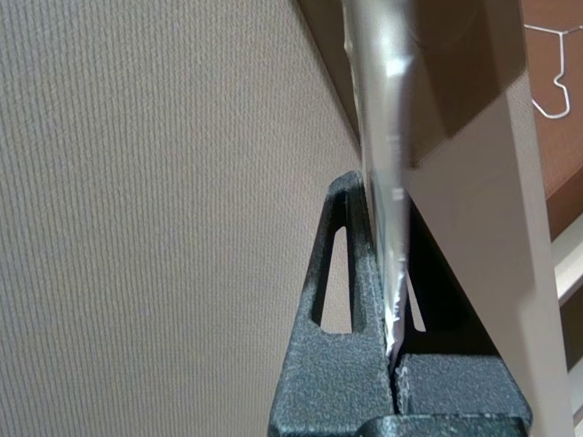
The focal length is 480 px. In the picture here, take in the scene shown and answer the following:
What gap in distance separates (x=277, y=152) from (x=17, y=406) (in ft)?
0.410

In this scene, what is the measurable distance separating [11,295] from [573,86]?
0.756m

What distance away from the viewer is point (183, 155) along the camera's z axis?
6.41 inches

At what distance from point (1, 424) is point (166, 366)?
0.056 metres

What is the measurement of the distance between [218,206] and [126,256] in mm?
35

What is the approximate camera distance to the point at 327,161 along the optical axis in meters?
0.192

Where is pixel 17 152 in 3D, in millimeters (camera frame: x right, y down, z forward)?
(-76, -18, 139)

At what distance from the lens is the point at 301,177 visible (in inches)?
7.41

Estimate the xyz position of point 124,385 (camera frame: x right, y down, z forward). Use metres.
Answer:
(-0.063, 0.063, 0.187)

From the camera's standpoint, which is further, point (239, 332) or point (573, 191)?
point (573, 191)

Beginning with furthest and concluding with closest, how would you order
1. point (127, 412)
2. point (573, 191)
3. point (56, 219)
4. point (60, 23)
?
point (573, 191) → point (127, 412) → point (56, 219) → point (60, 23)

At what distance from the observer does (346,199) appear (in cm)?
13.0

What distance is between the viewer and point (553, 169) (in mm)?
597

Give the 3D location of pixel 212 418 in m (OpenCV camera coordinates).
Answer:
(-0.034, 0.088, 0.216)

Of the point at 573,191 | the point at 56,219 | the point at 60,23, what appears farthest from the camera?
the point at 573,191

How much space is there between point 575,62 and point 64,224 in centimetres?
79.3

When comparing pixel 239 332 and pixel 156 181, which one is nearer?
pixel 156 181

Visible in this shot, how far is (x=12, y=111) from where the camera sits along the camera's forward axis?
13.5 centimetres

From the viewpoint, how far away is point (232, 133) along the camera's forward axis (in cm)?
16.7

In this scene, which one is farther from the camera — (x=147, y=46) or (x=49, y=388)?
(x=49, y=388)

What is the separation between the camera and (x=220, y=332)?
0.662 feet

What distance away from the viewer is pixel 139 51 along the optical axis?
14.3 cm
